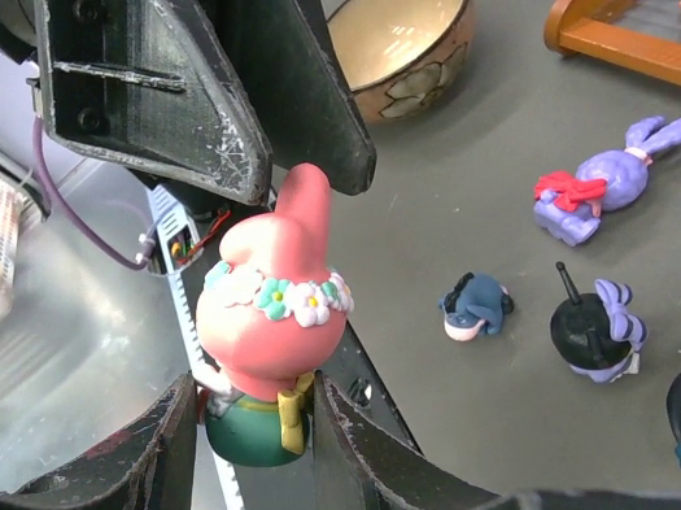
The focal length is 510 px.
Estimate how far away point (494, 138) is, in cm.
35.2
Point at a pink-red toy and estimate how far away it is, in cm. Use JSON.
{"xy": [273, 308], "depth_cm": 11.9}
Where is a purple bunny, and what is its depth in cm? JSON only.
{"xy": [572, 201], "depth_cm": 26.2}
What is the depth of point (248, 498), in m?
0.329
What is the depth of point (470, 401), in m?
0.282
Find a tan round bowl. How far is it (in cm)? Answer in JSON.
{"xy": [398, 48], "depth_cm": 41.2}
